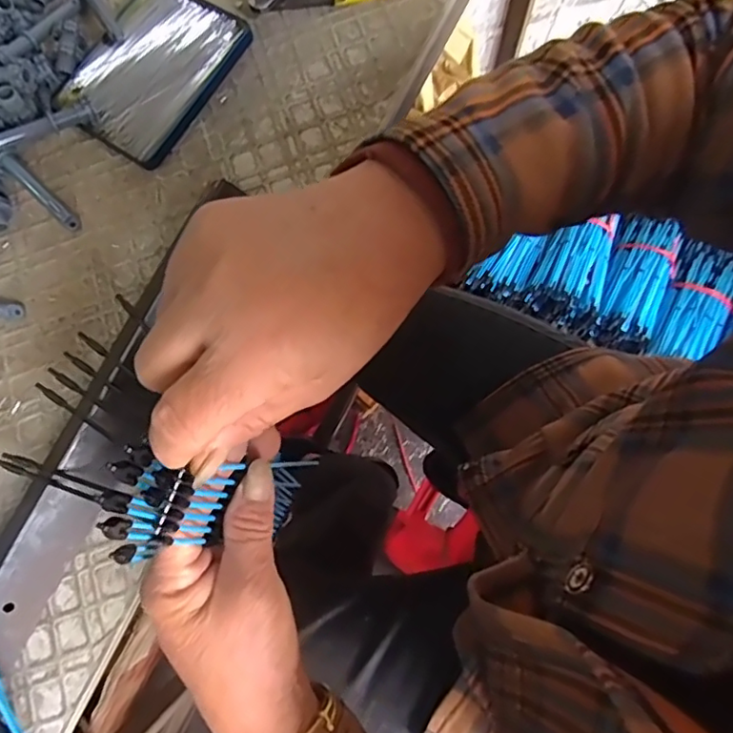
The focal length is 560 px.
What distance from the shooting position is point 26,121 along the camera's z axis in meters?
0.367

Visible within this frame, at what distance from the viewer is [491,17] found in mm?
874

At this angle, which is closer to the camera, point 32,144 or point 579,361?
point 32,144

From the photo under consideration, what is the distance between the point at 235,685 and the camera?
24.7cm

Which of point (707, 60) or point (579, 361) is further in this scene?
point (579, 361)

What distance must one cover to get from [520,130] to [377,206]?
69 mm

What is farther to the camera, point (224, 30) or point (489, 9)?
point (489, 9)

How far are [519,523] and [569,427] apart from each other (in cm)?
9.0

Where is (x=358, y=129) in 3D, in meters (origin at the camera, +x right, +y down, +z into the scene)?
(-0.006, -0.165, 0.377)

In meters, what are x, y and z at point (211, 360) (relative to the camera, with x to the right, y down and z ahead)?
(-0.048, -0.002, 0.173)

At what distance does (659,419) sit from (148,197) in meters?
0.337

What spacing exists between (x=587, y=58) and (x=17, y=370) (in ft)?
1.224

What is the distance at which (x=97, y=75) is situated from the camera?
38.3cm

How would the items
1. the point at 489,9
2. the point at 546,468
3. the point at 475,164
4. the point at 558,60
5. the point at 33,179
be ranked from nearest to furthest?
1. the point at 475,164
2. the point at 558,60
3. the point at 33,179
4. the point at 546,468
5. the point at 489,9

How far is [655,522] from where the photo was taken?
0.230 m

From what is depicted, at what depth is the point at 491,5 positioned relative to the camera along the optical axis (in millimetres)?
853

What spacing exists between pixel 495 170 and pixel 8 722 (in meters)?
0.356

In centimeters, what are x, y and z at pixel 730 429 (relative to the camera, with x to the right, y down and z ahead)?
(13.7, 2.2, 22.4)

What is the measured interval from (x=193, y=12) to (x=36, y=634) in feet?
1.391

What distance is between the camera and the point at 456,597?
1.759ft

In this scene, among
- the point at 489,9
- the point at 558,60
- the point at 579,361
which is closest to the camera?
the point at 558,60

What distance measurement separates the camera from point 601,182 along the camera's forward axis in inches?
9.45

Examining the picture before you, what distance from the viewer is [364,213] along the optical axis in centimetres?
19.4
